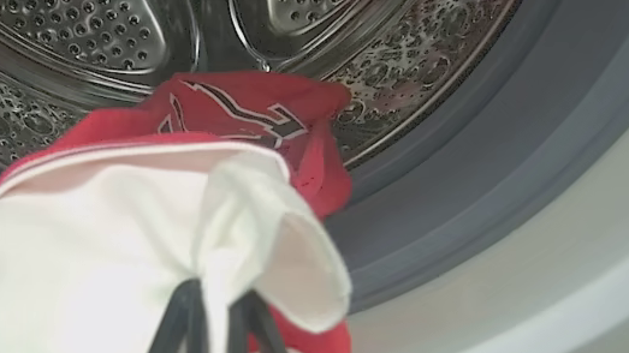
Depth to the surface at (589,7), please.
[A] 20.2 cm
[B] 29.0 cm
A

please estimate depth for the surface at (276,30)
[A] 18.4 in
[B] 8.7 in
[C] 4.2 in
A

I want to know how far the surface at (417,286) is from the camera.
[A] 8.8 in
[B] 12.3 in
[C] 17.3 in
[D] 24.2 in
A

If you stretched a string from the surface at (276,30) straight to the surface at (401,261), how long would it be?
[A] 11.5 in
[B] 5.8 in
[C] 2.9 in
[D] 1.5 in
A

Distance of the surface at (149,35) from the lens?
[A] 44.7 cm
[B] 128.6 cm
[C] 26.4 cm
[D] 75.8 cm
A

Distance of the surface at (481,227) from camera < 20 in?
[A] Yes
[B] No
A

